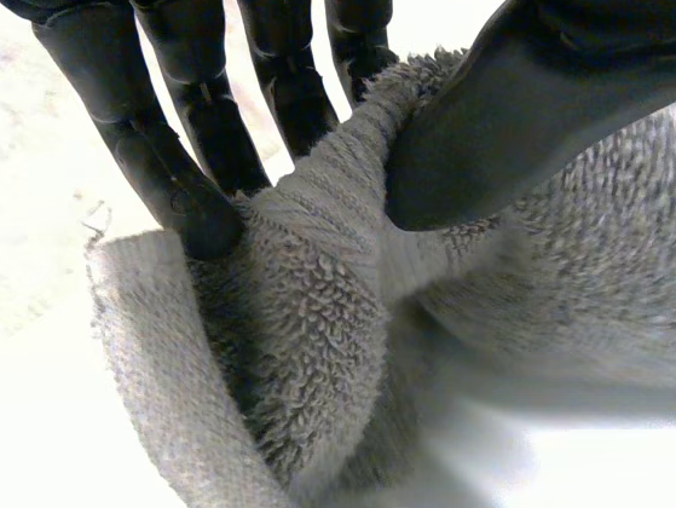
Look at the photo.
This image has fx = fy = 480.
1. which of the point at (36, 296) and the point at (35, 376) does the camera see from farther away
point at (36, 296)
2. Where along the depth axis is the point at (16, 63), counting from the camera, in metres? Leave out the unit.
0.540
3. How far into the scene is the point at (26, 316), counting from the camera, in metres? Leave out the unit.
0.597
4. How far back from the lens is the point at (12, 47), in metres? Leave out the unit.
0.535
